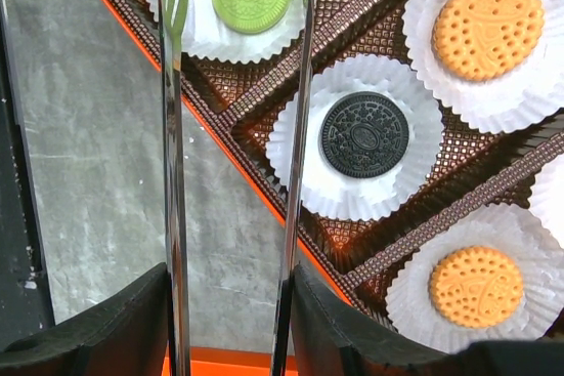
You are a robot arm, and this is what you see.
To slide the green cookie at x=251, y=4 away from the black cookie at x=364, y=134, which way do I push it, right or left, from the camera's view?

Left

Suppose someone rolled the green cookie at x=251, y=4 directly at the black cookie at x=364, y=134. Would it head toward the right or left of the photo?

Right

